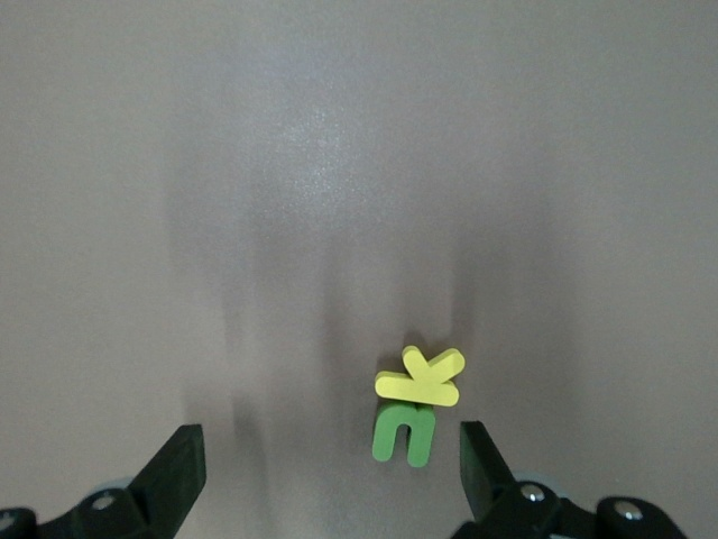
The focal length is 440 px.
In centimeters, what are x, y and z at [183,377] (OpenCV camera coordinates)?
(-7.4, 4.4, 18.0)

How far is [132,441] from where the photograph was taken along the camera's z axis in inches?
7.20

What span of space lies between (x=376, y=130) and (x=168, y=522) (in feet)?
0.49

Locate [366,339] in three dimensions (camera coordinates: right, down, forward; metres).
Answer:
(0.002, 0.028, 0.178)

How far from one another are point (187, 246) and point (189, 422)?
74mm

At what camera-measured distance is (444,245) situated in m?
0.17

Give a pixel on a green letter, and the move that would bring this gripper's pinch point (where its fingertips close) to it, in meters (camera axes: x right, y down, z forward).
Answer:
[422,436], offset (0.035, 0.006, 0.010)

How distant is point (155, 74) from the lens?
6.75 inches

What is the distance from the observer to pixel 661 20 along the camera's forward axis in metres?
0.17

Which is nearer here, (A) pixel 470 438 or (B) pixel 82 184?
(A) pixel 470 438

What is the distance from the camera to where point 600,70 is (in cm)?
16.9

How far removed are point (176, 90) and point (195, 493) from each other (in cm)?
14.9

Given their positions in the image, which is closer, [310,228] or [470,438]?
[470,438]

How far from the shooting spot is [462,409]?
18.0cm

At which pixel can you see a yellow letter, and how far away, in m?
[421,375], 0.172 m

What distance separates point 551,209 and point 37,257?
21.1cm

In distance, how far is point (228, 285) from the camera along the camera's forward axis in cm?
17.7

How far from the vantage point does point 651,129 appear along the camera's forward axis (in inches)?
6.72
